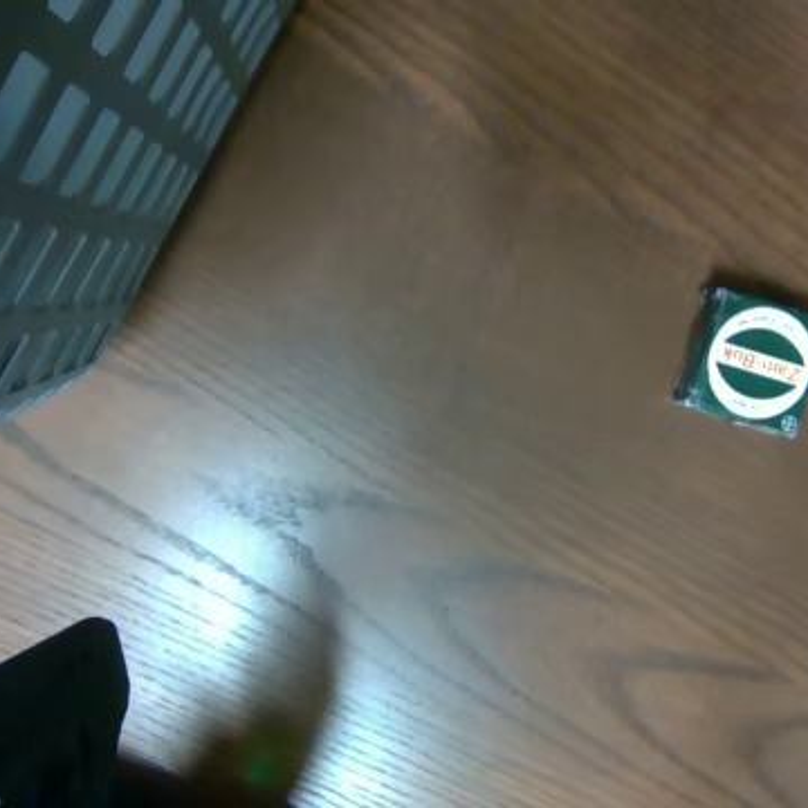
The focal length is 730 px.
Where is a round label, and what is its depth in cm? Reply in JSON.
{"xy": [764, 351], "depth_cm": 36.3}
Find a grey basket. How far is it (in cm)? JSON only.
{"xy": [14, 158], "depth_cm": 17.1}
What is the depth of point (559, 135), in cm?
36.7
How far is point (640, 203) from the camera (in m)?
0.374
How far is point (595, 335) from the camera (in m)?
0.381
